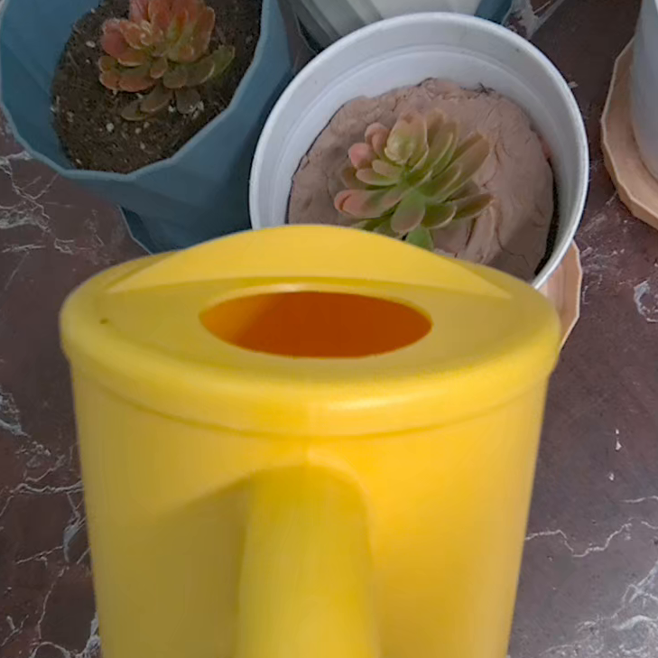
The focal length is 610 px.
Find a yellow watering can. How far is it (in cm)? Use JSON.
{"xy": [310, 374], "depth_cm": 8.3}
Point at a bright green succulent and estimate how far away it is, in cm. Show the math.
Location: (412, 197)
Edge pixels: (349, 155), (492, 198)
Size in the image = √((492 - 349)² + (198 - 155)²) = 149 px
Real size ≈ 6.2 cm
Distance = focal length · real size / size in the image = 610 · 6.2 / 149 = 25.4 cm
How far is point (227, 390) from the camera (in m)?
0.081
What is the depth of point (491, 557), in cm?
10.3
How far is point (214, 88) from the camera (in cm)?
29.6
